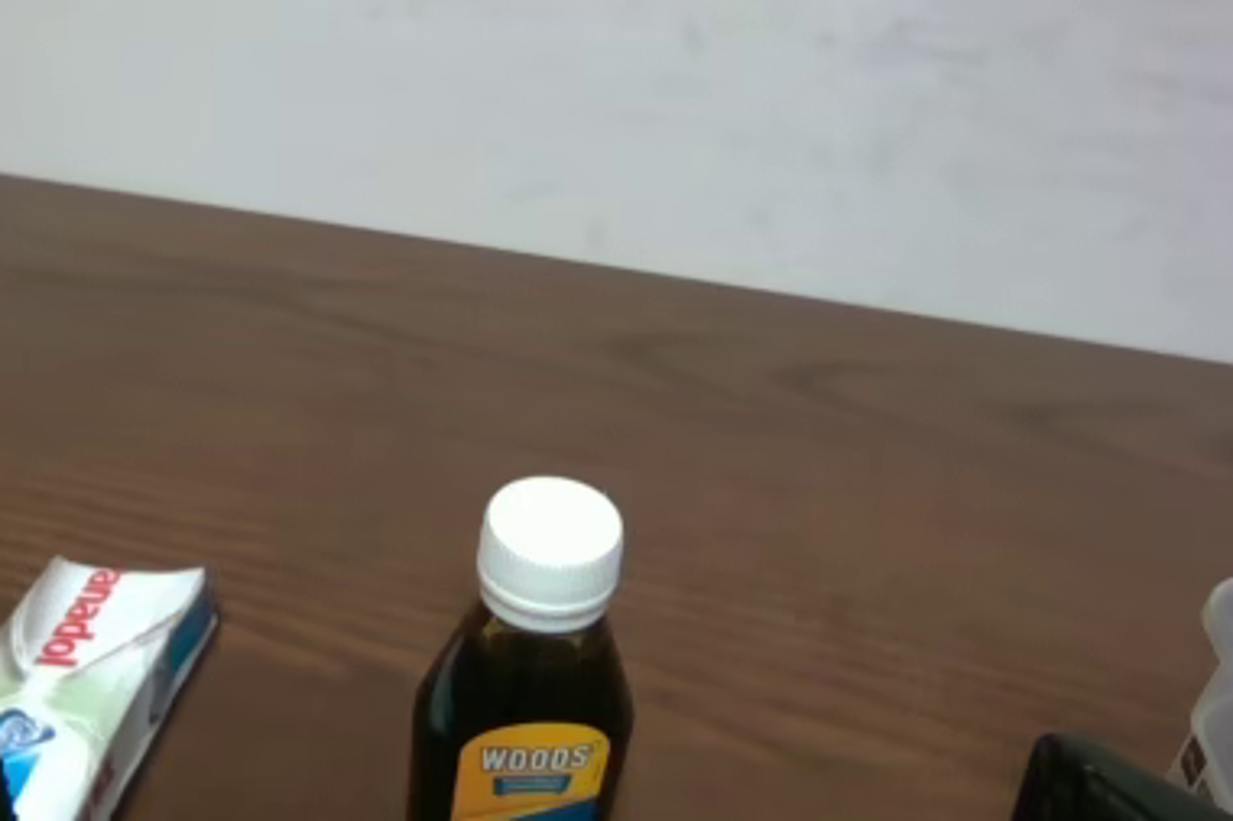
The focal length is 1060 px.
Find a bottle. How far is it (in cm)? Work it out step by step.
Location: (524, 712)
Edges: (428, 680), (625, 690)
Apparent span = sqrt((625 - 428)^2 + (690 - 680)^2) = 197 px
True span: about 4.5 cm
Distance from the camera = focal length * true span / apparent span = 1060 * 4.5 / 197 = 24.2 cm
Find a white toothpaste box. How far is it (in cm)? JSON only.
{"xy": [63, 699], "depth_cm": 26.9}
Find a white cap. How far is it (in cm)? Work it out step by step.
Location: (553, 517)
Edges: (549, 478), (549, 631)
Apparent span = 631 - 478 = 153 px
True span: about 3.2 cm
Distance from the camera = focal length * true span / apparent span = 1060 * 3.2 / 153 = 22.2 cm
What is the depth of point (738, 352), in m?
0.535
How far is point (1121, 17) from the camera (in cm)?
49.7
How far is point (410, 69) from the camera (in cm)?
57.5
